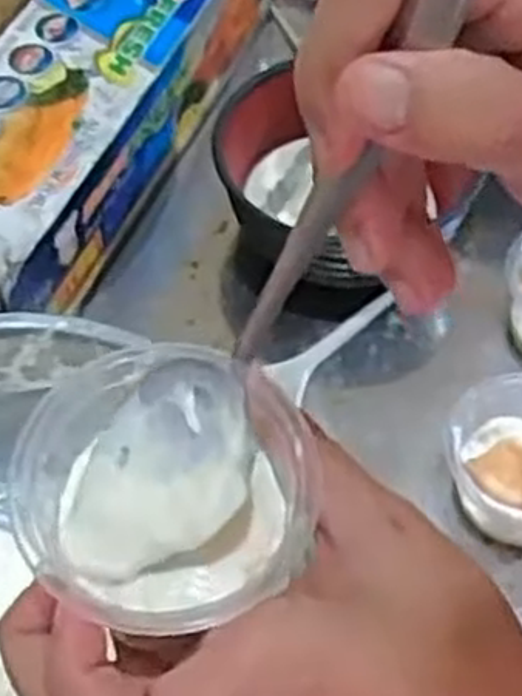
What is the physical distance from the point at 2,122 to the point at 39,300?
0.095 meters

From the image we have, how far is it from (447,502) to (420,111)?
1.252 ft

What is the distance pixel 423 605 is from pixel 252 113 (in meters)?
0.401

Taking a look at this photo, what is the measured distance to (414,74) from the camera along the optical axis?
0.200 m

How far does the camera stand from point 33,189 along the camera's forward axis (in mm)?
520

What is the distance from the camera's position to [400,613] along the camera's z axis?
0.270m

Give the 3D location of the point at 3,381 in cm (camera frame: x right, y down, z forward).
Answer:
(-12.2, 1.6, 51.1)

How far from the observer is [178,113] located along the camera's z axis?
0.647m

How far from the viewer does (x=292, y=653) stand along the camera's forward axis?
0.845ft

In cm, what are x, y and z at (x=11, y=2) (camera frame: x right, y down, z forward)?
(-14.4, -20.0, 59.8)

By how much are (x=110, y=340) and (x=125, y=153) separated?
12.9 cm

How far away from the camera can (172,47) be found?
58.1 cm

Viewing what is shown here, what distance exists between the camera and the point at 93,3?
23.49 inches

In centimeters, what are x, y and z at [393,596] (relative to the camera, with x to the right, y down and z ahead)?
(3.0, 5.8, 27.2)

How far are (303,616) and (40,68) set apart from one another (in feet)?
1.299

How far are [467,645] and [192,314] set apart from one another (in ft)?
1.151

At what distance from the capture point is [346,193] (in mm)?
225

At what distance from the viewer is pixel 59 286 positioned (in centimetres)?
55.5
